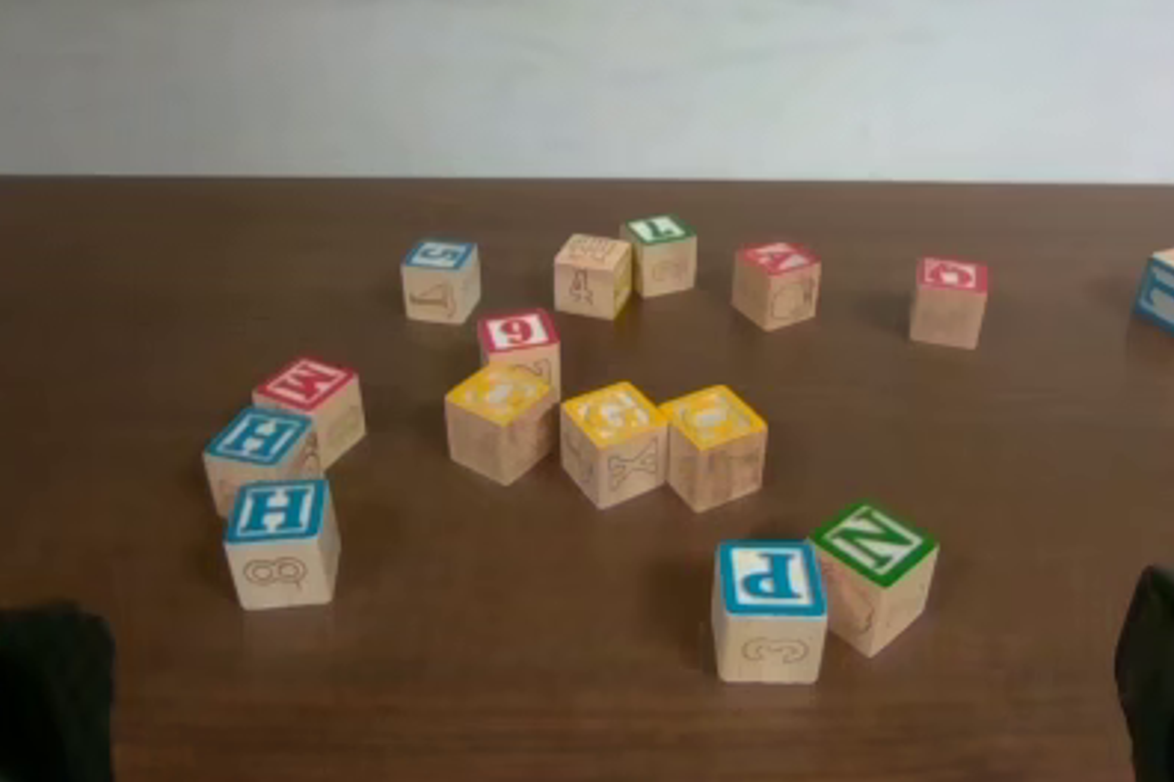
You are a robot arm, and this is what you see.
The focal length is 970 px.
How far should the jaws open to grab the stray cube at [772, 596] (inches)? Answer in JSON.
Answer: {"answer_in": 1.3}
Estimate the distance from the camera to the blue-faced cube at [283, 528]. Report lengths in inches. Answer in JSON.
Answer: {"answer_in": 12.1}
